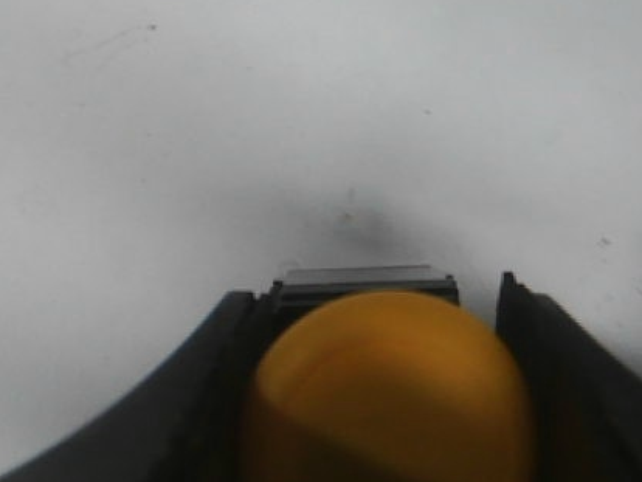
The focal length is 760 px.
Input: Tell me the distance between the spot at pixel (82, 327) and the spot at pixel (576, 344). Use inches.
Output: 5 inches
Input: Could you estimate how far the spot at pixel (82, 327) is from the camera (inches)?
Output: 8 inches
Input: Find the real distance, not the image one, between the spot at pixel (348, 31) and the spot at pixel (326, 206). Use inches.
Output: 2 inches
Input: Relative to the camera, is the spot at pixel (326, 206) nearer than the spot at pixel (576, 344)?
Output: no
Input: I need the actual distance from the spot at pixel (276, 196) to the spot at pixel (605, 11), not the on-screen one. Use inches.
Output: 4 inches
